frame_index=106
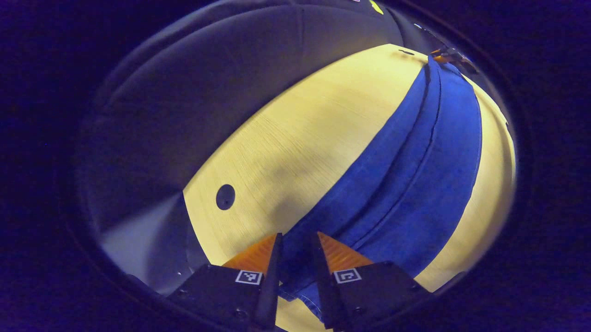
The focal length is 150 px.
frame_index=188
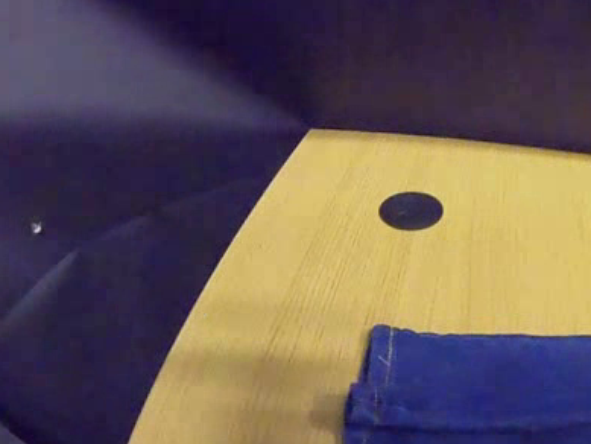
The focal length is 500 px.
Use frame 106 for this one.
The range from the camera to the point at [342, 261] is 8.2 centimetres.
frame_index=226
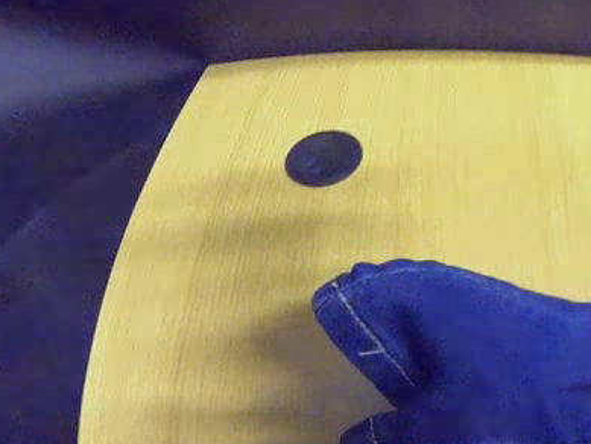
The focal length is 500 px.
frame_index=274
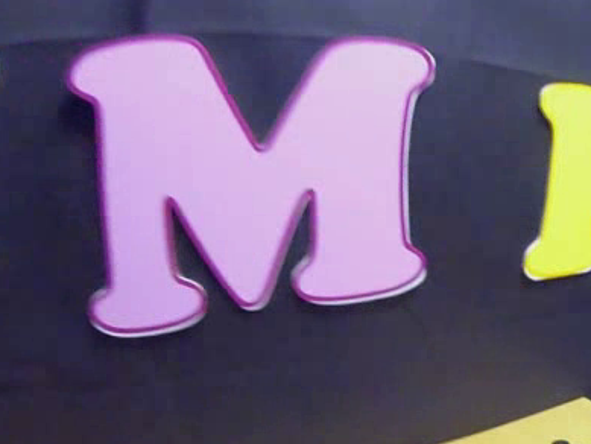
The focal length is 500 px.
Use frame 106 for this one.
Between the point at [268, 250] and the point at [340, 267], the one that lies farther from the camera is the point at [268, 250].
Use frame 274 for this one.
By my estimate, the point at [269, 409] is 54.5 centimetres from the camera.
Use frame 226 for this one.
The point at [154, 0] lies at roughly 32.5 centimetres from the camera.
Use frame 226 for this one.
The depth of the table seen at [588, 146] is 29.9 centimetres.
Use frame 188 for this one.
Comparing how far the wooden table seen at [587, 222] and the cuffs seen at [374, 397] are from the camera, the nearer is the cuffs.
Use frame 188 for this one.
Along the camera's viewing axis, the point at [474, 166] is 44.6 centimetres out.
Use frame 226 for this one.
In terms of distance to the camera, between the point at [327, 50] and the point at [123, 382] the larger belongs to the point at [327, 50].
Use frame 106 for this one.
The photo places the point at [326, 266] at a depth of 7.6 centimetres.
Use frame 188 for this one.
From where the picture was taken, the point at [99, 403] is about 38.3 centimetres away.
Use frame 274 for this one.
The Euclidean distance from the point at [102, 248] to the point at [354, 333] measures 29.8 centimetres.
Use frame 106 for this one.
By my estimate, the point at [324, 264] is 7.9 centimetres from the camera.
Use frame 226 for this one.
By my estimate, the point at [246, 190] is 35.3 centimetres from the camera.
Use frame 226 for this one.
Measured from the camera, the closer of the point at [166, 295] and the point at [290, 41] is the point at [166, 295].
